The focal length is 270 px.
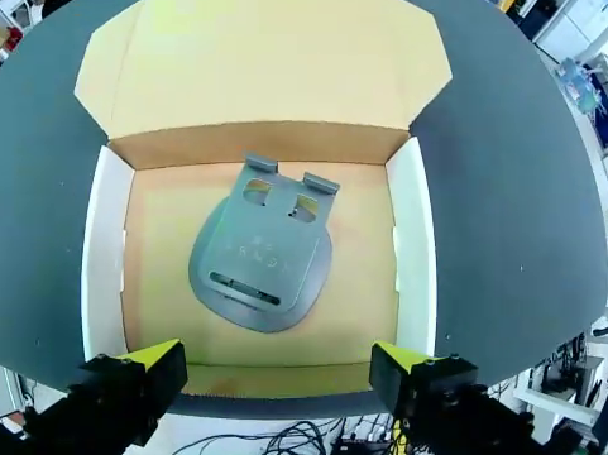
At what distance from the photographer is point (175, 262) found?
0.507 feet

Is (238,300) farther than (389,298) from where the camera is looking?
No

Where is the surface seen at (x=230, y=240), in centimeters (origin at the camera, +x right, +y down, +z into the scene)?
(-4.0, 0.7, 14.3)

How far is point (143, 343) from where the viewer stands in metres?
0.141

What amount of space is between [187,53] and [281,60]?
6.0 centimetres

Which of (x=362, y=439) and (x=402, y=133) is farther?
(x=362, y=439)

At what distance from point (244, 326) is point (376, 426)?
901mm

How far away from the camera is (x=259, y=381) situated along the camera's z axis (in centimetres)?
13.1

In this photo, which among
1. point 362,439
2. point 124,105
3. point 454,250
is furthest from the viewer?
point 362,439

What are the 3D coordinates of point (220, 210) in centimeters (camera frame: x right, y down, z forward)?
(-5.2, -1.1, 16.2)

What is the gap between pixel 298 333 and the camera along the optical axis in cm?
15.4

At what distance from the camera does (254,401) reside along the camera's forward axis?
0.474 feet

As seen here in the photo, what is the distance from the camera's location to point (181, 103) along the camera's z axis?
0.133m

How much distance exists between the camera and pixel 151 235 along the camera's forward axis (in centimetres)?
15.7

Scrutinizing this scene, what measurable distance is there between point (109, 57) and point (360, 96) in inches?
6.84

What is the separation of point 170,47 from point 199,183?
10.0 cm

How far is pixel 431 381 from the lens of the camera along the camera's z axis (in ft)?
0.200

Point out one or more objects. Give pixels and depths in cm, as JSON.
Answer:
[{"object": "grey metal phone stand", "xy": [258, 257], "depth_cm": 14.3}, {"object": "box", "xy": [103, 257], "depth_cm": 13.1}, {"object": "lid", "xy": [266, 66], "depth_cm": 13.8}]
